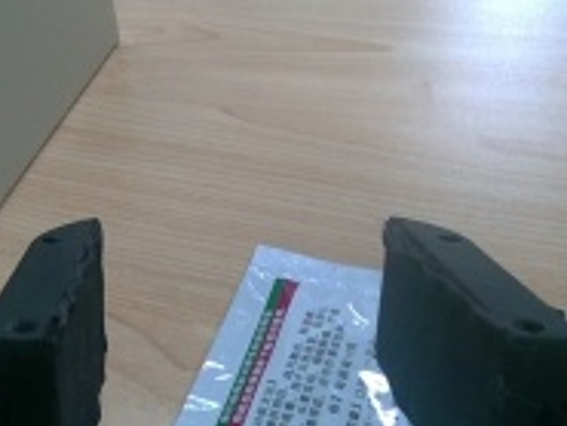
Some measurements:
### What depth would a depth sensor at the camera report for the surface at 399,145? Reply in plain English.
Its depth is about 23.7 centimetres.

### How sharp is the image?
The image is a bit blurry and low in resolution, so the small print can't be read clearly.

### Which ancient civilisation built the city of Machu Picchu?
Machu Picchu was built by the Inca.

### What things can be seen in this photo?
Wooden surface, printed packet, two dark gripper fingers, grey panel

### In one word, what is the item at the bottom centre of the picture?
Packet

### How far does the surface at 99,117 lie from the point of view of this shot? Reply in plain English.
It's roughly 25.0 centimetres from the lens.

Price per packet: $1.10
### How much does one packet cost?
$1.10

### I want to know how far the surface at 350,249 is from the table located at 488,81. Reply in plain English.
It comes to 10.0 centimetres.

### Measured from the camera, is the table located at 488,81 farther than the surface at 350,249?
yes

